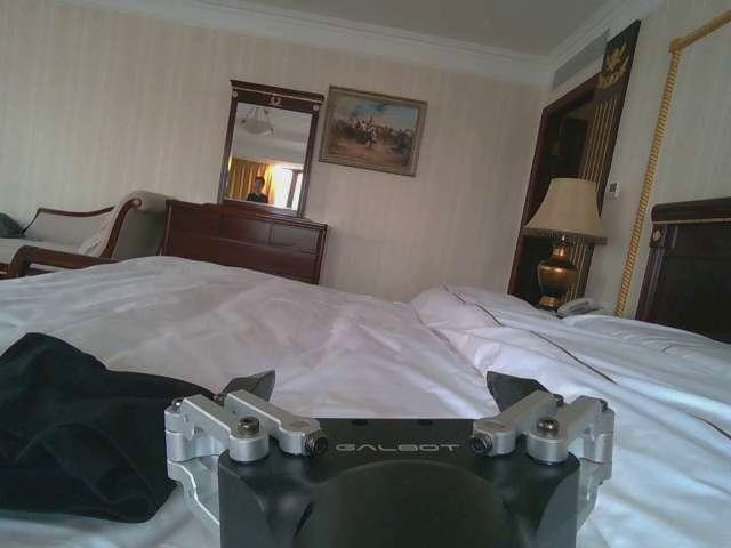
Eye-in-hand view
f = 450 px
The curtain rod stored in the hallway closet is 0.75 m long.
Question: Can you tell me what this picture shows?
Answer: A robot gripper faces a white-covered bed in a room with a lamp, a mirror, a framed painting and wooden furniture.

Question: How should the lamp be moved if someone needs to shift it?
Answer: Hold it by its base, not the shade

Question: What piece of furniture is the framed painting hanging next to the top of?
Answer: The dresser with the mirror

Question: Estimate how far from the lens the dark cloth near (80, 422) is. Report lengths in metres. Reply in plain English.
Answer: Measured from the camera, the dark cloth near (80, 422) is 0.32 metres away.

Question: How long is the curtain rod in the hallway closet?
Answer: 0.75 m

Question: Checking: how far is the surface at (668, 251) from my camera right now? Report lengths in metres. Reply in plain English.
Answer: The distance between the lens and the surface at (668, 251) is 1.89 metres.

